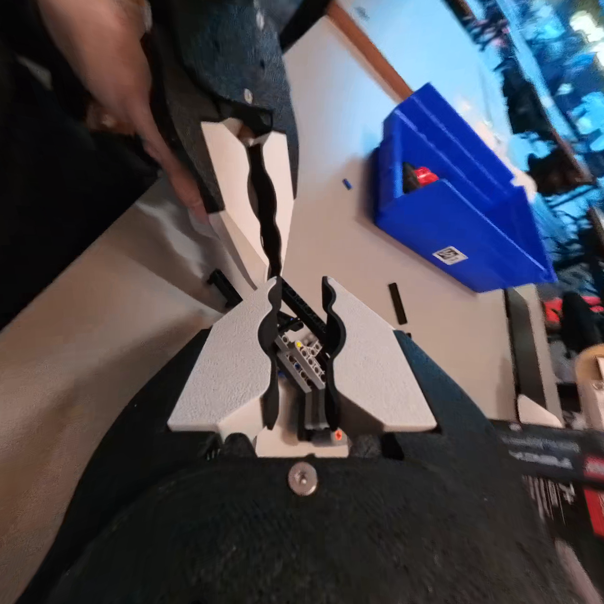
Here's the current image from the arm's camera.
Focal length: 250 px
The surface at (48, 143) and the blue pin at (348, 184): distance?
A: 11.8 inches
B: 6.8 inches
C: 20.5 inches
A

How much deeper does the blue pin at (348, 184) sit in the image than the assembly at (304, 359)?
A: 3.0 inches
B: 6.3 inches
B

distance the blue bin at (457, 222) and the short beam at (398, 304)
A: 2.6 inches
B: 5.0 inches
B

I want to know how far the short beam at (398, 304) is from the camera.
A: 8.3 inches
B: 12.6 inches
B

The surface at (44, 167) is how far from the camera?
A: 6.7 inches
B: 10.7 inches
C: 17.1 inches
A

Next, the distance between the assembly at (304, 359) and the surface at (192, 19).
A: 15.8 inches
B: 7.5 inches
B

